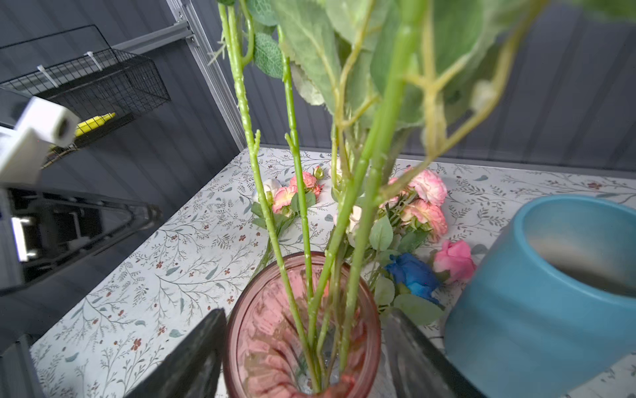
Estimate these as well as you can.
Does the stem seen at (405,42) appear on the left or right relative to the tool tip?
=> The stem seen at (405,42)? right.
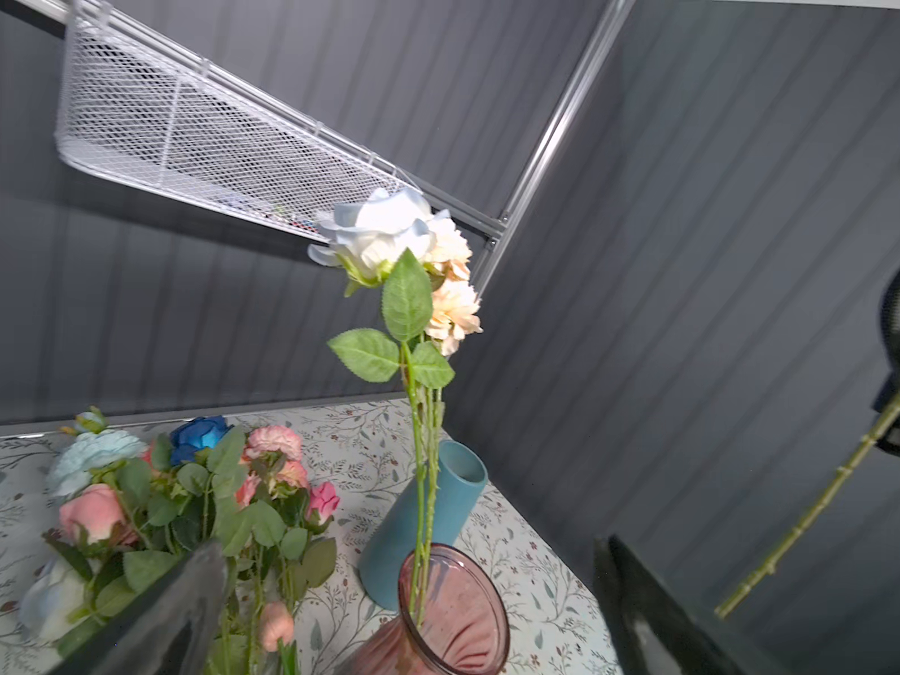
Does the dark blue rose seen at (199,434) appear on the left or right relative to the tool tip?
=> The dark blue rose seen at (199,434)? left.
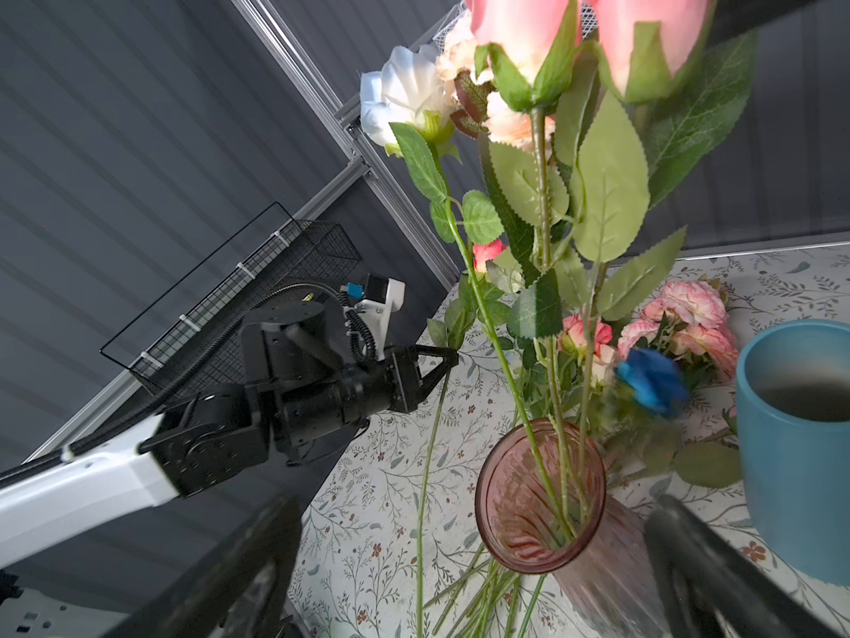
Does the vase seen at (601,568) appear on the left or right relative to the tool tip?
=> The vase seen at (601,568)? right.
